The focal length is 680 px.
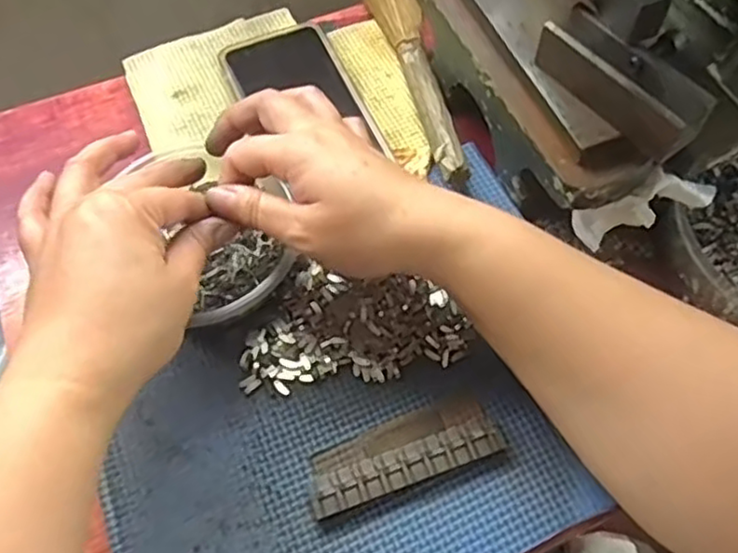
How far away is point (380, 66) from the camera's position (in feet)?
1.587

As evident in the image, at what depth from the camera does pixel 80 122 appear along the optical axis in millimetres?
479

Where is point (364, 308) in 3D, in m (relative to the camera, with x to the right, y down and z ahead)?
(-0.002, 0.018, 0.383)

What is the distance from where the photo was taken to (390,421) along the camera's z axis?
0.360 metres

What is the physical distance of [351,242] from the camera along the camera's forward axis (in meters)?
0.308

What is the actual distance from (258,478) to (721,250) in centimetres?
28.1

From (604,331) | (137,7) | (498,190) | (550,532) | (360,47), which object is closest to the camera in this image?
(604,331)

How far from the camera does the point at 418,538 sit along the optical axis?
0.341m

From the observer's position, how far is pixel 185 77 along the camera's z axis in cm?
48.6

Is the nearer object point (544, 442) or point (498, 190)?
point (544, 442)

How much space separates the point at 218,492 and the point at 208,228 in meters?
0.132

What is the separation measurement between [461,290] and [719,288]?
15.5 cm

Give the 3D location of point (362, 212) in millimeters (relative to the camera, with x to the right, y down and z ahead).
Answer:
(-3, -29, 305)

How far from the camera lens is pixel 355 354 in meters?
0.374

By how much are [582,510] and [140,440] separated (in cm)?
22.6

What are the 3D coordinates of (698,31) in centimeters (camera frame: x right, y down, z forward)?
(19.4, -14.5, 39.5)

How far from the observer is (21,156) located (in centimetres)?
46.7

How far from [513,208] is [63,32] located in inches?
18.60

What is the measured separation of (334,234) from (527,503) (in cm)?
16.5

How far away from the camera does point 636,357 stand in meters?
0.300

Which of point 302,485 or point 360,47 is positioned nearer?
point 302,485

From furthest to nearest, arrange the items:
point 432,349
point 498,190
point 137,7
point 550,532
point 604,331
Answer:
point 137,7 → point 498,190 → point 432,349 → point 550,532 → point 604,331

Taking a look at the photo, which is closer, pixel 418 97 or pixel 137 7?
pixel 418 97
